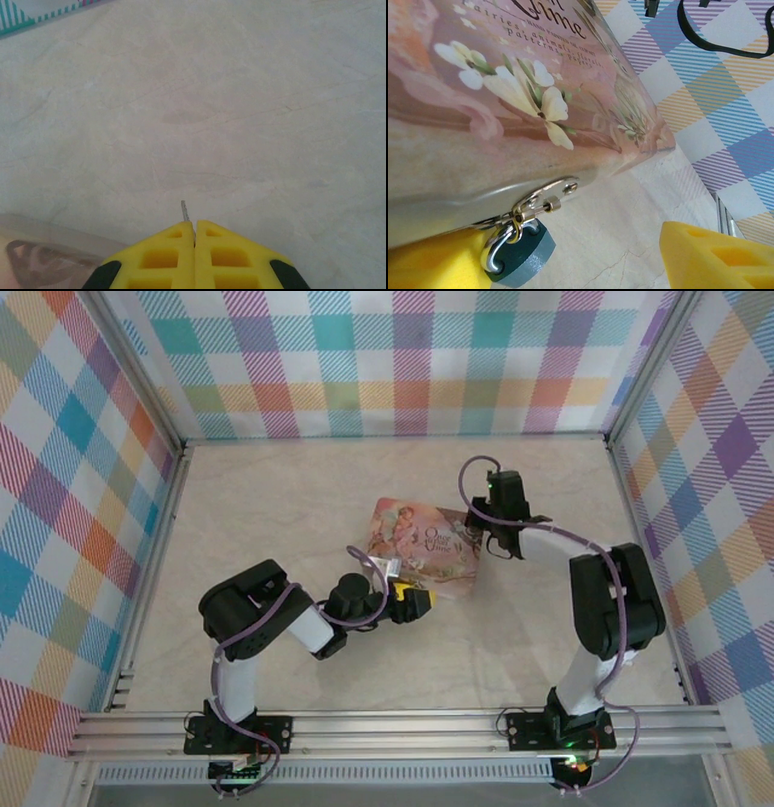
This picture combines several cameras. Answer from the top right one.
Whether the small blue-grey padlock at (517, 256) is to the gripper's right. Nope
